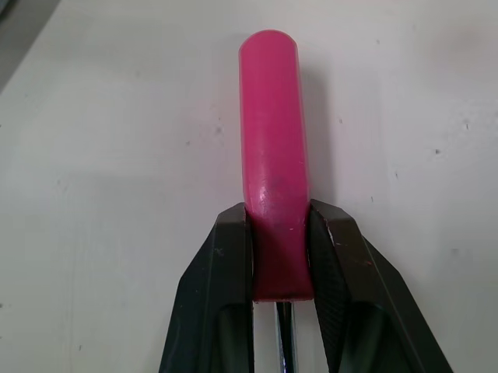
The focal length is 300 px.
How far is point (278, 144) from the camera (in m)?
0.092
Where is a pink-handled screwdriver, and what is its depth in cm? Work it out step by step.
Pixel: (270, 116)
Endpoints: (267, 30), (282, 301)
Span in the image = √((282 − 267)² + (301 − 30)²) = 271 px
True span ≈ 8.5 cm
Distance from the camera = focal length × true span / span in the image = 300 × 8.5 / 271 = 9.4 cm
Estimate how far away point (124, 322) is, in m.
0.090
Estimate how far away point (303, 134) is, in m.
0.096
